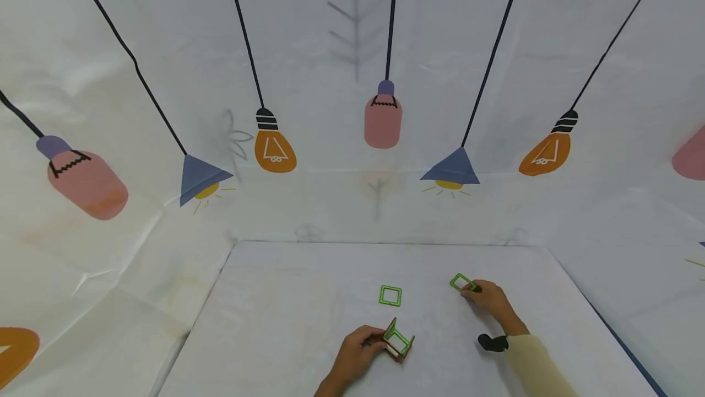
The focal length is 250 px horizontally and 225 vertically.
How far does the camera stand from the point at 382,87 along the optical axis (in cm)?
47.5

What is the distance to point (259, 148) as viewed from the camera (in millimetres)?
585

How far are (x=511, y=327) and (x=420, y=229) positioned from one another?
0.33 m

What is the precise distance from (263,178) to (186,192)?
17.0cm

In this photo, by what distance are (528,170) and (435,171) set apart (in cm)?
21.9

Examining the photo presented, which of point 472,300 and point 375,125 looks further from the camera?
point 472,300

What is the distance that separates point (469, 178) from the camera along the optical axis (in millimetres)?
608

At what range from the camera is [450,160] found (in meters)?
0.58

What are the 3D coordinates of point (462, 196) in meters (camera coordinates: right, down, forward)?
(0.286, -0.011, 0.655)

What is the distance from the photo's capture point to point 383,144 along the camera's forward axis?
55.5 cm

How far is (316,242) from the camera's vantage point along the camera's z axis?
0.82m

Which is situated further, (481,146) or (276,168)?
(276,168)

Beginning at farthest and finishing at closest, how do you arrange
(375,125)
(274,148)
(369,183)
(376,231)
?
(376,231) → (369,183) → (274,148) → (375,125)

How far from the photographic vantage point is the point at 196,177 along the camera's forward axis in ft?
1.90

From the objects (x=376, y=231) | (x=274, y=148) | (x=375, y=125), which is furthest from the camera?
(x=376, y=231)

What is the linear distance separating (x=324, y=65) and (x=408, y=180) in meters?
0.34

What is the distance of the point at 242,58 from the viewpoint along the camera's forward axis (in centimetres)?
45.0

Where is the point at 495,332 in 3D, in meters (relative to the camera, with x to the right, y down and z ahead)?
(0.314, 0.325, 0.555)

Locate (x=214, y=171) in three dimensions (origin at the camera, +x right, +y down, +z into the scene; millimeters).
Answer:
(-335, -75, 614)

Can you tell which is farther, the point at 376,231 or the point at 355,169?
the point at 376,231

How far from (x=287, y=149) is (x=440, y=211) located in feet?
1.45

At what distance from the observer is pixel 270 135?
556 mm

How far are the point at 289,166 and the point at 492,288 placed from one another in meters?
0.58
